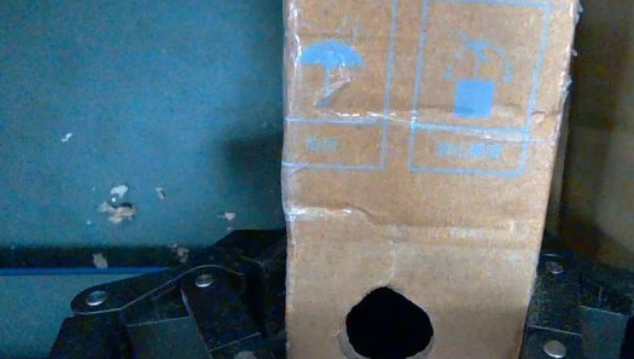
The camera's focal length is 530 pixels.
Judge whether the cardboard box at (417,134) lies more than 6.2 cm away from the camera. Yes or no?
Yes.
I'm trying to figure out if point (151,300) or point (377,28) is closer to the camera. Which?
point (377,28)
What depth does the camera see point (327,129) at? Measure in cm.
9.6
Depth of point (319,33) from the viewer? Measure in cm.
9.2
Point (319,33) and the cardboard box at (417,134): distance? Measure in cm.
2.5
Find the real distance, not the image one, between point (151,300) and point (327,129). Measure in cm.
5.1
